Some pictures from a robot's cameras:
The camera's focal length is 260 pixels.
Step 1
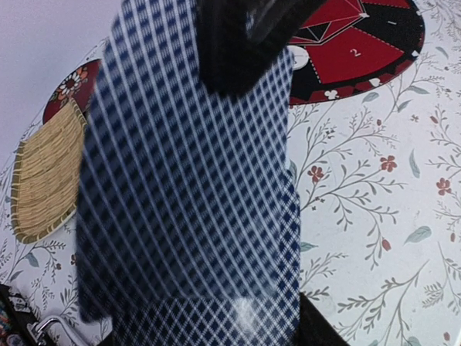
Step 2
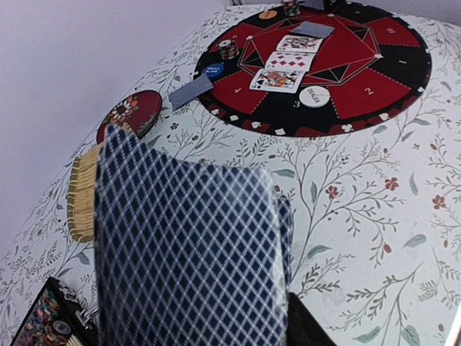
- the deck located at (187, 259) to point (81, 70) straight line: 57.0 cm
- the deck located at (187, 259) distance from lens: 6.6 cm
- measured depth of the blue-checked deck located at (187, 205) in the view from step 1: 6.9 cm
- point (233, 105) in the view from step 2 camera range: 42.3 cm
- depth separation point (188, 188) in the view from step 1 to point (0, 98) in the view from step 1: 27.5 cm
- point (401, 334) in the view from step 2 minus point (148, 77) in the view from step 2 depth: -41.3 cm
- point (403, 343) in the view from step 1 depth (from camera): 14.9 cm
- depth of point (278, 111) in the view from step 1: 7.9 cm
